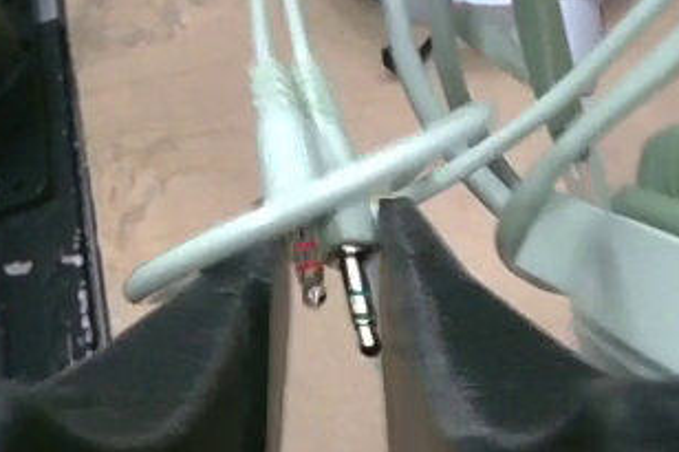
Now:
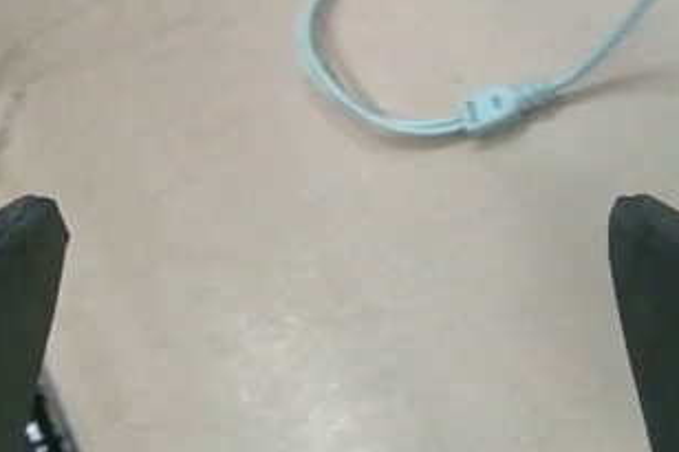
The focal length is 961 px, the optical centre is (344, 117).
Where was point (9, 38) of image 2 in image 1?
[167, 128]
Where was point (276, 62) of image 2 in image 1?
hidden
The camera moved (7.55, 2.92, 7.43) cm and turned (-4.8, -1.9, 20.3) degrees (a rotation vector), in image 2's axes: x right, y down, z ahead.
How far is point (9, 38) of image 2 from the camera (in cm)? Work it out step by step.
In image 1: (167, 128)
Lens distortion: small
Corrected for the turn = (167, 128) rotated by (4.8, 1.9, -20.3) degrees = (200, 104)
Disparity in x = 200 - 9 = 191 px
Pixels from centre = 200 - 344 = -144 px
Depth = (focal length * move right - pixels from centre * move ahead) / disparity = (961 * 7.55 - (-144) * 7.43) / 191 = (7255.55 - (-1069.92)) / 191 = 8325.47 / 191 = 43.6 cm
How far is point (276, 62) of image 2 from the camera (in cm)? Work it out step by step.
In image 1: hidden, so can't triangulate
Depth: about 36.4 cm
